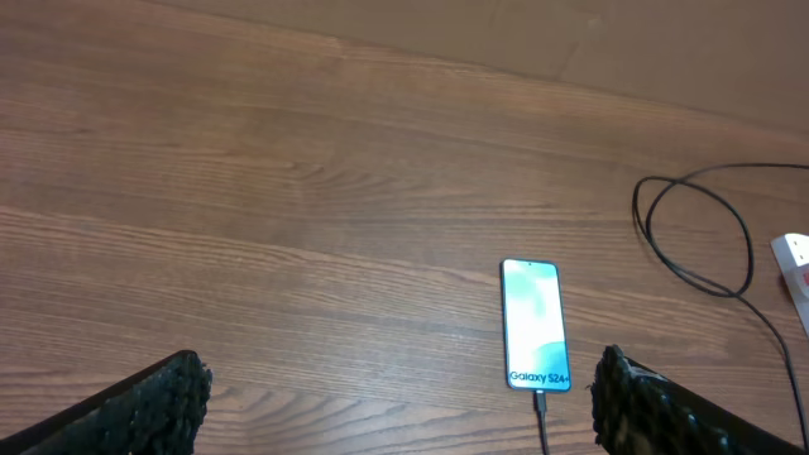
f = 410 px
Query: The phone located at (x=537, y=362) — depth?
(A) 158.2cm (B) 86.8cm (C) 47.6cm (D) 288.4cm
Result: (C) 47.6cm
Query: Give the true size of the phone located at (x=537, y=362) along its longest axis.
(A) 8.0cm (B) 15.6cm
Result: (B) 15.6cm
